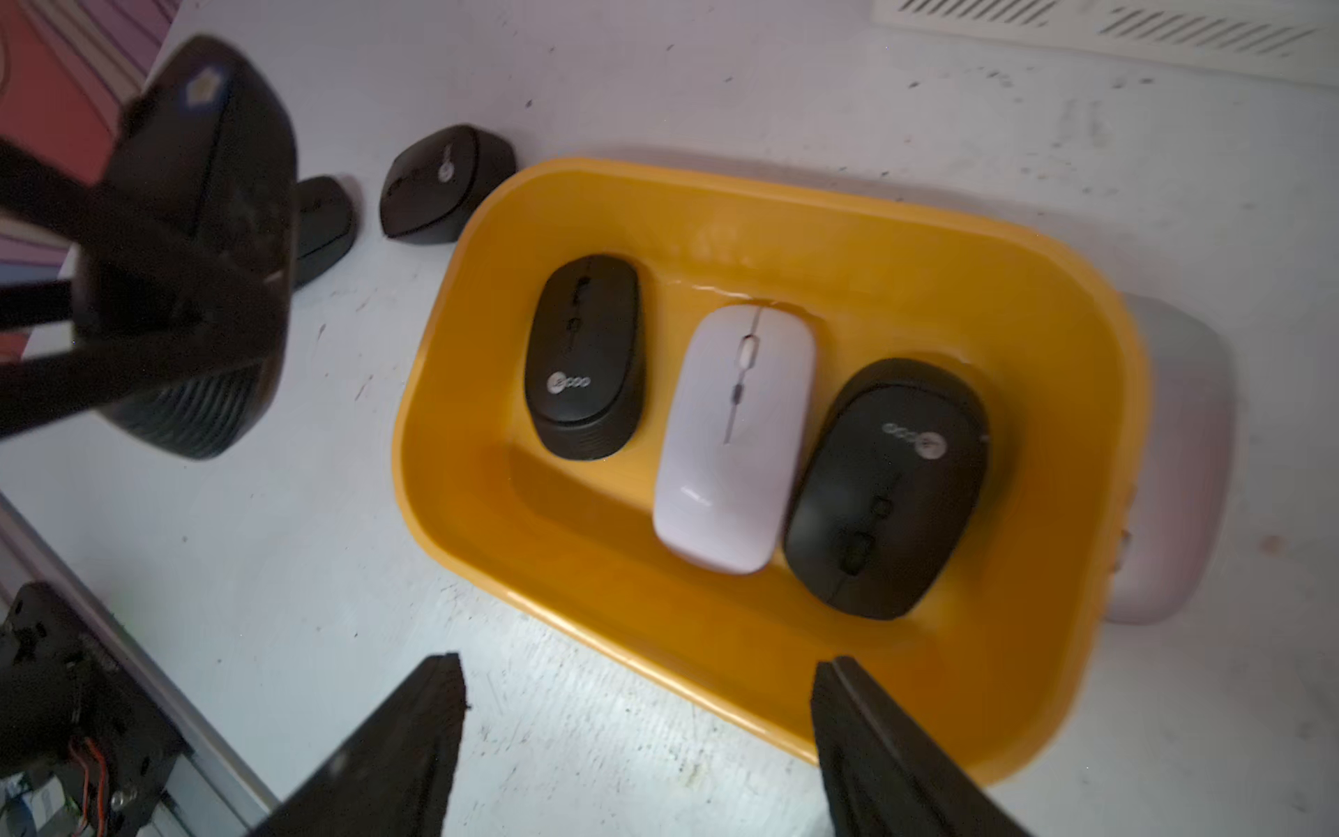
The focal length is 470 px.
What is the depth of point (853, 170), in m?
0.230
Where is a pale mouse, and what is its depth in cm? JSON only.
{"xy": [1173, 462], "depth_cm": 17.8}
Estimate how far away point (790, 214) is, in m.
0.177
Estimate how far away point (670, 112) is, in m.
0.263
